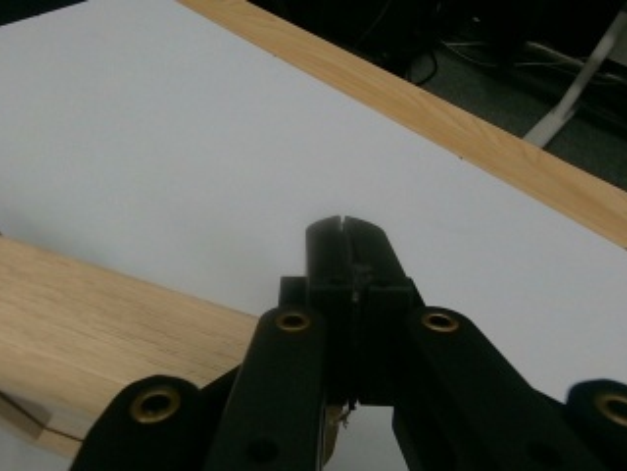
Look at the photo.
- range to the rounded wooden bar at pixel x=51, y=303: 8 cm
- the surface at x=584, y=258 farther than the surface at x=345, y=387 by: 20 cm
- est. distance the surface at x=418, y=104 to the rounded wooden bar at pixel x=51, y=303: 39 cm
